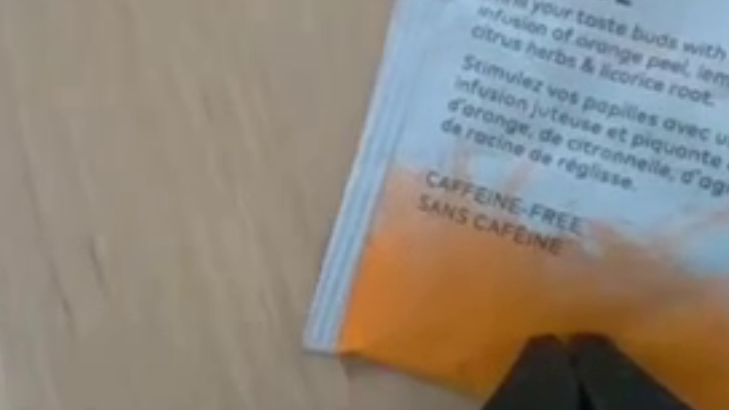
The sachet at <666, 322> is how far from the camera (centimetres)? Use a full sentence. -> The sachet at <666, 322> has a depth from the camera of 9.8 cm.
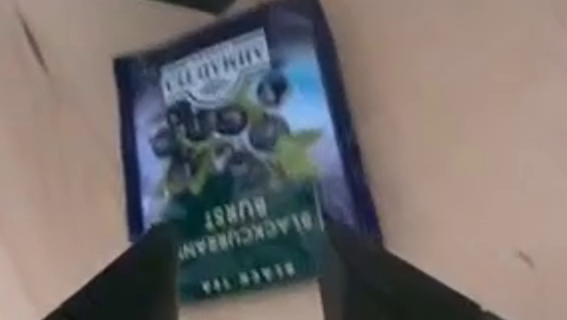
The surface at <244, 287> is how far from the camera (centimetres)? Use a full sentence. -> The surface at <244, 287> has a depth from the camera of 15.2 cm.
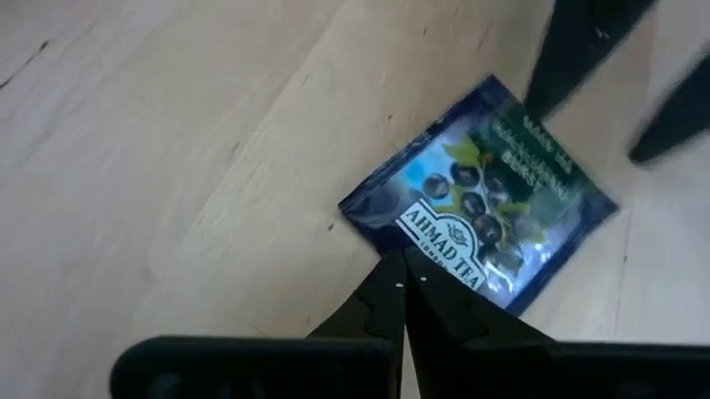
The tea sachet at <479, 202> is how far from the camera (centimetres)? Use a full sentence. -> The tea sachet at <479, 202> has a depth from the camera of 11.8 cm.
